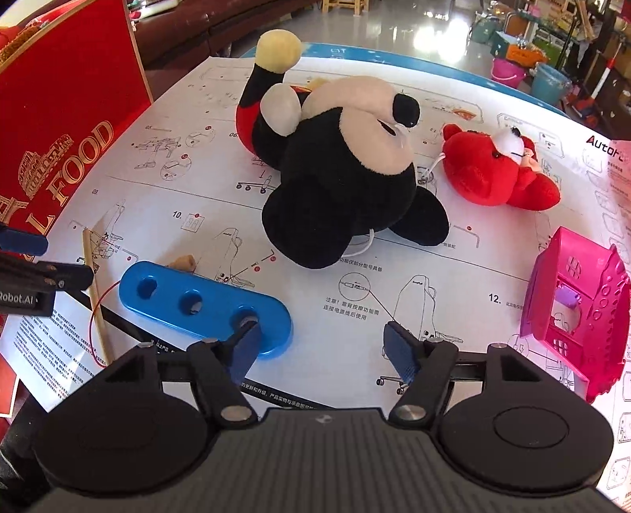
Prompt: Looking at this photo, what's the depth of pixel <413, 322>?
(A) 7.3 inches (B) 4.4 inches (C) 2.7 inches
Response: A

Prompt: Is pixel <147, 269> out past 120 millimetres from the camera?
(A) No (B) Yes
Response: B

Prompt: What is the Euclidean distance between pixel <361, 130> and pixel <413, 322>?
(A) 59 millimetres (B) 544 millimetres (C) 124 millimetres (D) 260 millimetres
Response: C

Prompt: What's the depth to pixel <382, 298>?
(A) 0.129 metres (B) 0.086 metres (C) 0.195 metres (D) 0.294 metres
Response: C

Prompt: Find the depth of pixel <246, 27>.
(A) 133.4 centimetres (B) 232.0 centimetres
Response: A

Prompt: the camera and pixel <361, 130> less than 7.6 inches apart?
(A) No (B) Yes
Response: B

